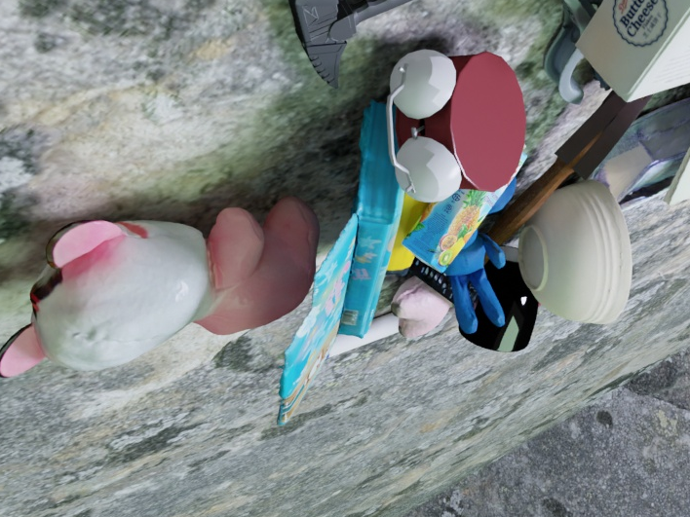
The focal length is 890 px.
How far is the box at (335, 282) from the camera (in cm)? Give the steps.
Edges: (384, 107), (280, 426)
Real span ≈ 24.8 cm
Span in pixels = sqrt((384 - 280)^2 + (426 - 107)^2) = 336 px
Distance = focal length * real span / span in pixels = 890 * 24.8 / 336 = 65.7 cm
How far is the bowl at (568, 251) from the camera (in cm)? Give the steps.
Edges: (581, 181), (580, 323)
Real span ≈ 14.5 cm
Span in pixels = sqrt((581 - 580)^2 + (323 - 181)^2) = 142 px
Distance = focal length * real span / span in pixels = 890 * 14.5 / 142 = 90.9 cm
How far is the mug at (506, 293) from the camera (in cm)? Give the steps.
Edges: (508, 257), (508, 351)
Real span ≈ 10.5 cm
Span in pixels = 351 - 257 = 94 px
Distance = focal length * real span / span in pixels = 890 * 10.5 / 94 = 99.4 cm
